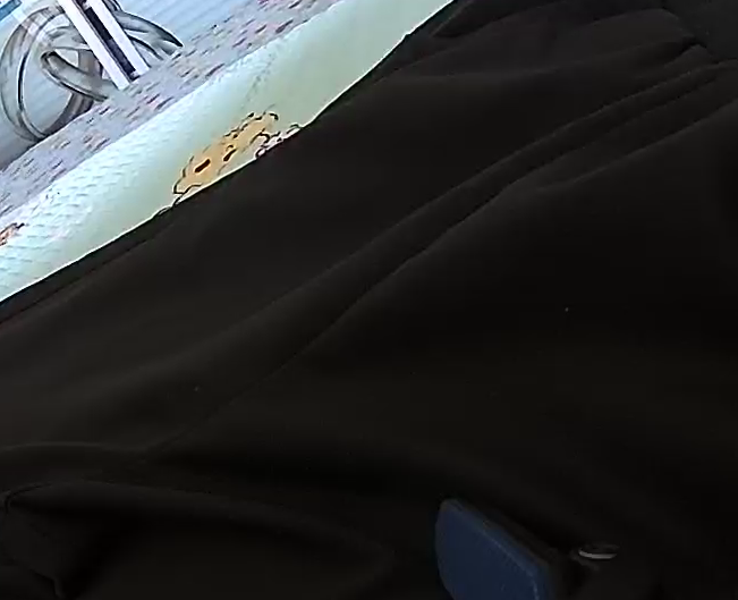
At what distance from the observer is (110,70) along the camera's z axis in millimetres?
2482

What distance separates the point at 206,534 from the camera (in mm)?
165

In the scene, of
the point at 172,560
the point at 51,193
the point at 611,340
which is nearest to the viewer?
the point at 611,340

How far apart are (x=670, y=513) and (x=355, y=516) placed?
5.9 centimetres

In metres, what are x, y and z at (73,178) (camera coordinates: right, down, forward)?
(-0.319, -0.134, 0.875)

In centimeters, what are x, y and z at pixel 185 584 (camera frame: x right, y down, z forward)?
(-3.5, 5.7, 15.8)

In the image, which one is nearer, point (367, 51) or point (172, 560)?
point (172, 560)

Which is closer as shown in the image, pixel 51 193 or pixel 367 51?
pixel 367 51

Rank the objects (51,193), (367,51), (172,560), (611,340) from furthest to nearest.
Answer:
1. (51,193)
2. (367,51)
3. (172,560)
4. (611,340)

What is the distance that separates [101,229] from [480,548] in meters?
0.493

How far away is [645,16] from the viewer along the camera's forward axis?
0.234m

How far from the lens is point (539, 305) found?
14.5cm

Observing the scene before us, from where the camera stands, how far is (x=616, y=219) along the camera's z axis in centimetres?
13.6

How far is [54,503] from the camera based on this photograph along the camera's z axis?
176mm

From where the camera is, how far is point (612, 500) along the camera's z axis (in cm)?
12.3

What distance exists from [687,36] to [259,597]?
0.169 meters

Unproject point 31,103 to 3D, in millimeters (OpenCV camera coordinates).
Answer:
(-1079, -646, 2535)

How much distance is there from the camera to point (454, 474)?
0.140 m

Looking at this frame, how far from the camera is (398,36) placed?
0.542m

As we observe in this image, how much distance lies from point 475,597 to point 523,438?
0.102 ft

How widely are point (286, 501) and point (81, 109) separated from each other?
2633 millimetres
